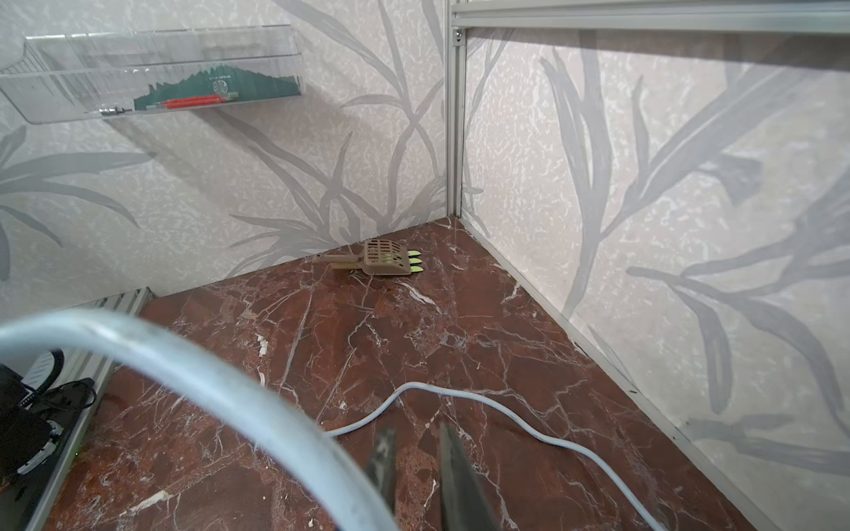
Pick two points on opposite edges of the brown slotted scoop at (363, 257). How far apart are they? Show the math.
True span ≈ 20.1 cm
Edge pixels: (318, 257), (414, 257)
Apparent span = 414 - 318 = 96 px
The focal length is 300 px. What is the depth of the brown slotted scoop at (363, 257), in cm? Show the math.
Depth = focal length × true span / apparent span = 300 × 20.1 / 96 = 62.8 cm
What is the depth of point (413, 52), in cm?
58.9
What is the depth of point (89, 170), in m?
0.511
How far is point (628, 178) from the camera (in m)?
0.366
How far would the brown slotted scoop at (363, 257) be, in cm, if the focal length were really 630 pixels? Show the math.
Depth = focal length × true span / apparent span = 630 × 20.1 / 96 = 131.9 cm
